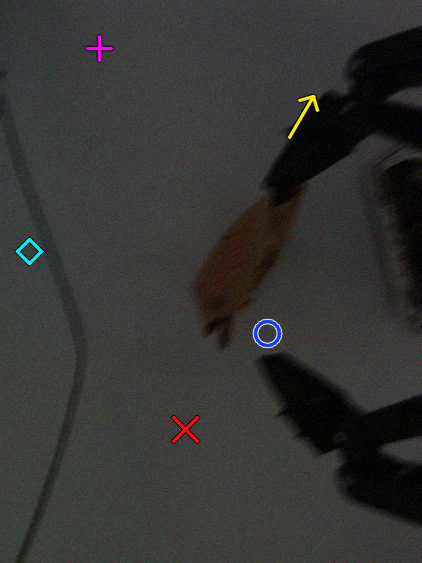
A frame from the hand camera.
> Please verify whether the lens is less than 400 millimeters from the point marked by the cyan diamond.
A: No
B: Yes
A
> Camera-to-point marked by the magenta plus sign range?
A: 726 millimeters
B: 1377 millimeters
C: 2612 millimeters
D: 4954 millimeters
A
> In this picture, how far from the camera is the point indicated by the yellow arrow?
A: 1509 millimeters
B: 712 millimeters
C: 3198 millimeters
B
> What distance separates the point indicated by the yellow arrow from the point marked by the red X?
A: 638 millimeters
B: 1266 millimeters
B
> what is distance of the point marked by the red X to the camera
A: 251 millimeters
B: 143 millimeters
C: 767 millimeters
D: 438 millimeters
C
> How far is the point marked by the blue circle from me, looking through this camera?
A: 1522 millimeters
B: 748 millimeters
B
